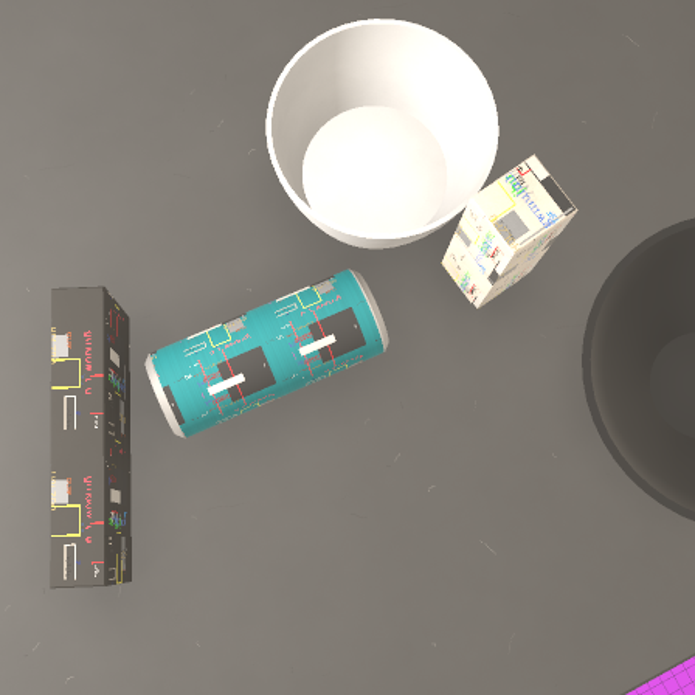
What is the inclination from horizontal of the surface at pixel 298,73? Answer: approx. 82°
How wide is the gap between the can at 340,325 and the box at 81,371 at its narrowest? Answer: approx. 1.3 centimeters
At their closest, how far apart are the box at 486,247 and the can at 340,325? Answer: approx. 5.3 centimeters
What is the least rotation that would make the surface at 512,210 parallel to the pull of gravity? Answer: approx. 90°
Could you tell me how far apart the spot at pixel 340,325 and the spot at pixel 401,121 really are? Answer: approx. 15.1 centimeters
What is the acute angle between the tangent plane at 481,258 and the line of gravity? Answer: approx. 0°
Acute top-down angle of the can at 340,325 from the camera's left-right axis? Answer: approx. 24°
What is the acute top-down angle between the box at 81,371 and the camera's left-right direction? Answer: approx. 87°
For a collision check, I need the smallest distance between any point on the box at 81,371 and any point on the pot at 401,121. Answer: approx. 11.1 centimeters
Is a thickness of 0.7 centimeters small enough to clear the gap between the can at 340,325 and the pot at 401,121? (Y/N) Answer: Y
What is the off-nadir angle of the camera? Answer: approx. 10°
